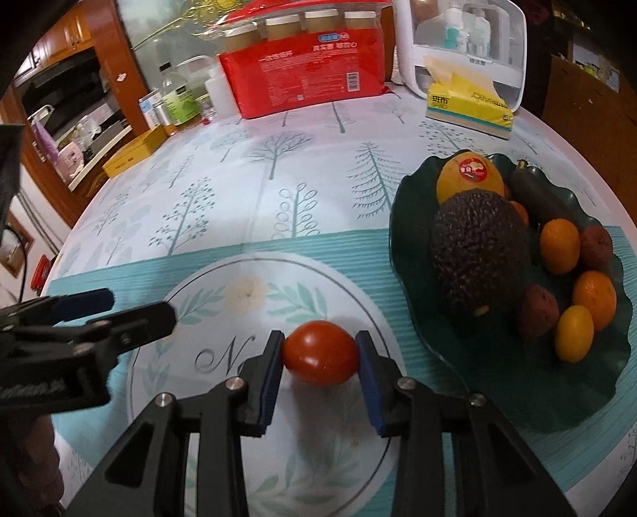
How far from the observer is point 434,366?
119 mm

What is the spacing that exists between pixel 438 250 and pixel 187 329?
0.564ft

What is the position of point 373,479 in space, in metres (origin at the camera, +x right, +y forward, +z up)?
(0.028, 0.090, -0.107)

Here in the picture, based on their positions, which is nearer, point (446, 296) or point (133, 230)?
point (446, 296)

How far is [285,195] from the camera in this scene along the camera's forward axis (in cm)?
22.0

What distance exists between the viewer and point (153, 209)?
0.870 ft

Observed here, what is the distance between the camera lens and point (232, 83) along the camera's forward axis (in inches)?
12.24

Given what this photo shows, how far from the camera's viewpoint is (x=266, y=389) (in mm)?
80

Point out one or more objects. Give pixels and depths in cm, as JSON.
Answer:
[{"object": "yellow tissue box", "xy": [469, 107], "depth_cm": 23.7}, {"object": "red tomato", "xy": [320, 353], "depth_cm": 10.5}, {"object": "dark green fruit plate", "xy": [410, 223], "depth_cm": 14.6}]

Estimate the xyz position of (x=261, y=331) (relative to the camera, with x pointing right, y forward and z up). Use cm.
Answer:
(-3.7, 14.9, -3.7)

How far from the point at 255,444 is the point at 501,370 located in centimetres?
14.2

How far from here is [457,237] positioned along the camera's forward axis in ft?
0.331

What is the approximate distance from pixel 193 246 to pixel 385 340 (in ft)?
0.598

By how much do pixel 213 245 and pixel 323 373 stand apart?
0.499ft

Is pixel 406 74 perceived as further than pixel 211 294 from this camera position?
Yes

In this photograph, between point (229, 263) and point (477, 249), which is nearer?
point (477, 249)

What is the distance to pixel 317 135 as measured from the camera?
28.8 cm

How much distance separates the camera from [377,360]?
0.094 m
